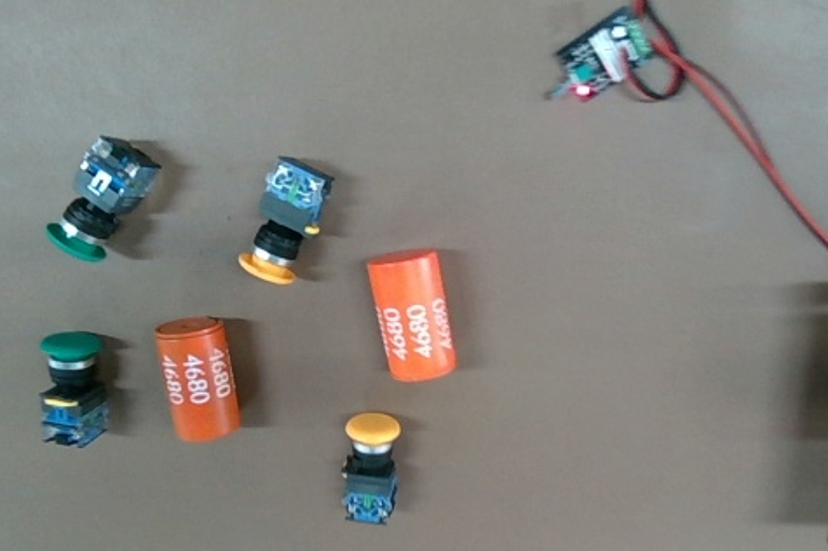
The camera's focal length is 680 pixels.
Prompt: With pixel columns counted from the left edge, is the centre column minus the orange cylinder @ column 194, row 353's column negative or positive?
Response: positive

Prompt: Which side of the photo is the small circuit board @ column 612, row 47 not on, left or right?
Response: left

